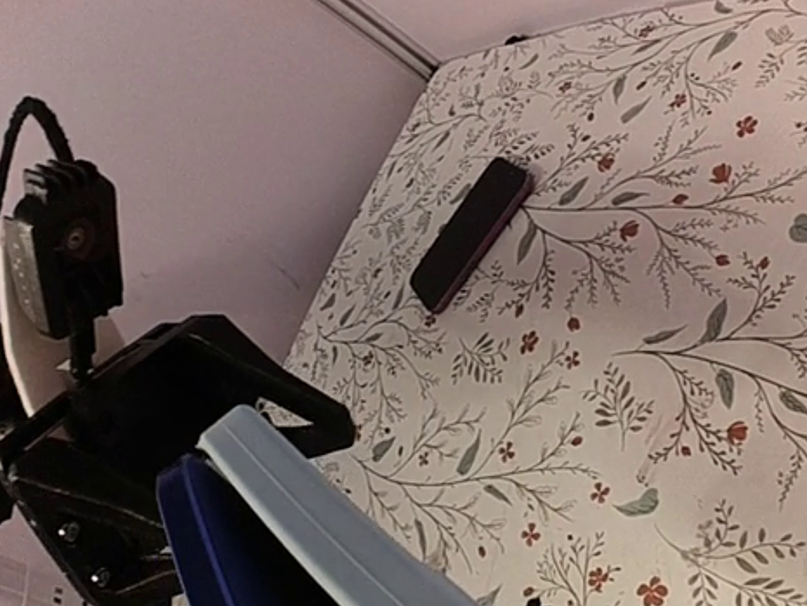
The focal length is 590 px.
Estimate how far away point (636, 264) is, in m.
0.377
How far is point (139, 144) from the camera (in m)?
0.600
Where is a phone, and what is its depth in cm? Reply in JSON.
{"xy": [504, 184], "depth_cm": 50.0}
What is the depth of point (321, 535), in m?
0.076
